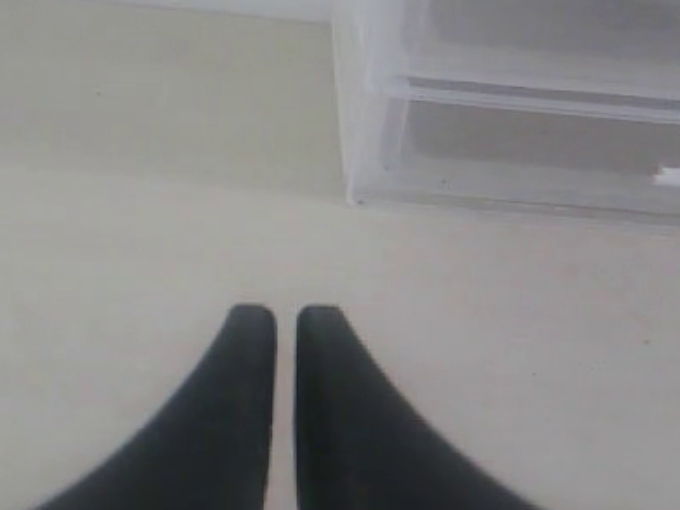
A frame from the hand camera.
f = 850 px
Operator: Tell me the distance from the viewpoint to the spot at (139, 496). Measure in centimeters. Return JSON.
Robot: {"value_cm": 6.9}
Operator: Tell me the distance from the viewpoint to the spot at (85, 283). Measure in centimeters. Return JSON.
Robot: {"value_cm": 39.3}
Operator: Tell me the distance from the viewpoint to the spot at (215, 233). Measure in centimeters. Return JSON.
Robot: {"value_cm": 43.5}
